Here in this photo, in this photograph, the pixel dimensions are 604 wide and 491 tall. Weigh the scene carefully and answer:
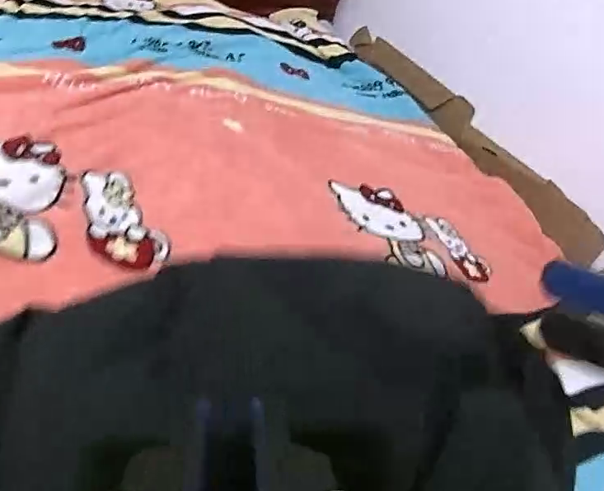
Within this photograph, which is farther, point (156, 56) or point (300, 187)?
point (156, 56)

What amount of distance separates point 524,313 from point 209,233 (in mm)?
464

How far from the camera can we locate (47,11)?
0.874 metres

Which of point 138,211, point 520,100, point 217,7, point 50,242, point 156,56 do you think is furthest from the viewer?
point 217,7

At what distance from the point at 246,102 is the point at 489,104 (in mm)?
623

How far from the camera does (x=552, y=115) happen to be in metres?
0.998

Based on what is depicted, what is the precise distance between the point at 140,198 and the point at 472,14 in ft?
3.433

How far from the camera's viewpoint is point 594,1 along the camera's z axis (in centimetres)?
88.0

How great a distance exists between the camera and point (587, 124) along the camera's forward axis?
0.926 m

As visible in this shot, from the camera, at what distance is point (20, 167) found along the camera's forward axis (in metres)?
0.470

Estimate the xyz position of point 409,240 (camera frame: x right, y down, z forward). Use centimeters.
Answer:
(16.0, -0.8, 73.7)

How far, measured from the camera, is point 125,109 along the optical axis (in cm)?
68.4

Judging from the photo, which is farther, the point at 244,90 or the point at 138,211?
the point at 244,90

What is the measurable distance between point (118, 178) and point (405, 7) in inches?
45.72

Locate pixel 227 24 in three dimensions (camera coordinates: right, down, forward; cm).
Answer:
(-16.9, -54.9, 116.4)

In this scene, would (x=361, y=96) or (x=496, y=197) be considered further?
(x=361, y=96)

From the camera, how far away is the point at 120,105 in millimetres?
687

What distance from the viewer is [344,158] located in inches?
34.83

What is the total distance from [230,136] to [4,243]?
0.423 meters

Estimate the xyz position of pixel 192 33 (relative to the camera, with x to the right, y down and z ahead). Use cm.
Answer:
(-23.4, -48.2, 105.7)

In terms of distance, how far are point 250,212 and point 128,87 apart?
1.085 feet

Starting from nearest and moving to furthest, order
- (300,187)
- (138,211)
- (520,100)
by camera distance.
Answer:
(138,211) → (300,187) → (520,100)

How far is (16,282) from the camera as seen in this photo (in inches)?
14.26
